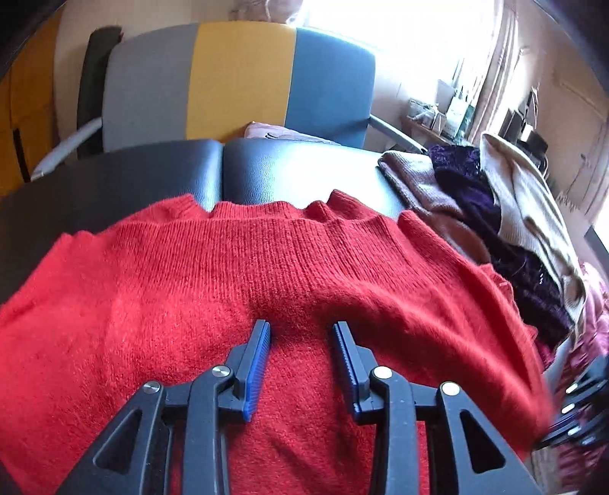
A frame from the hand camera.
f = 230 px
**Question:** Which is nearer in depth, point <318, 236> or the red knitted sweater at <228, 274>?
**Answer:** the red knitted sweater at <228, 274>

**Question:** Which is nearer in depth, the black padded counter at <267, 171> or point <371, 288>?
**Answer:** point <371, 288>

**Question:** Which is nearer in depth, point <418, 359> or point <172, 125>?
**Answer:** point <418, 359>

